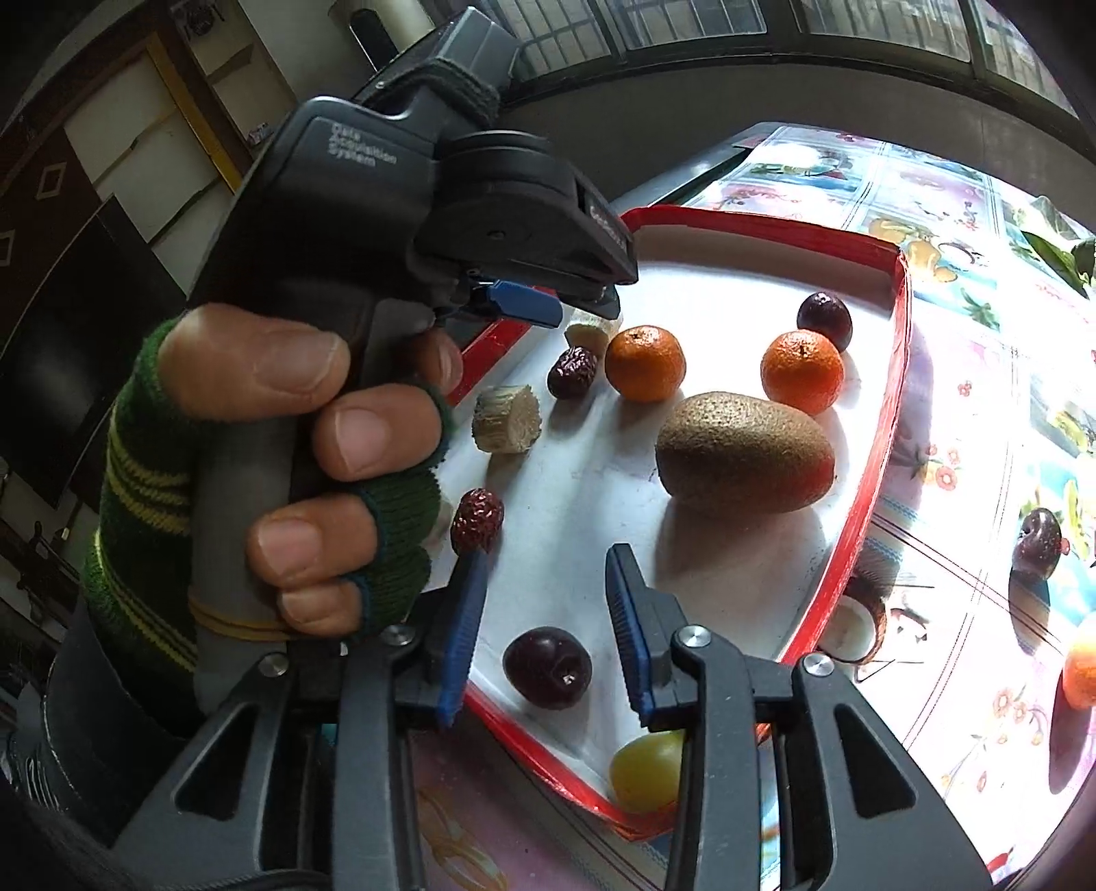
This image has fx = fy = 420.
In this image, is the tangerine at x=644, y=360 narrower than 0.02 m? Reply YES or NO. NO
